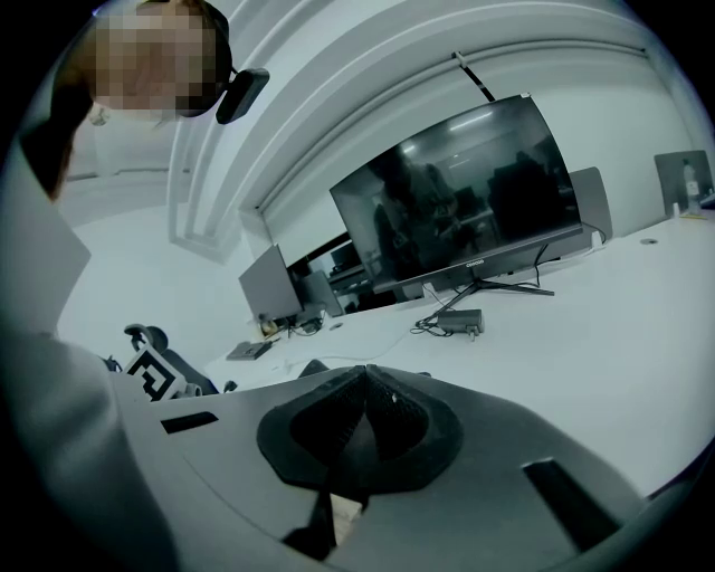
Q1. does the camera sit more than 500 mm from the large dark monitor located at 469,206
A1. nope

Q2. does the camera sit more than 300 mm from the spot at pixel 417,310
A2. yep

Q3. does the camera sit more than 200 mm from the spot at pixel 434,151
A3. yep

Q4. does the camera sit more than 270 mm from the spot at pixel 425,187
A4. yep

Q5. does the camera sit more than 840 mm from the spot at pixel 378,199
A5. nope

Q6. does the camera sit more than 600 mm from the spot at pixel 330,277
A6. yep

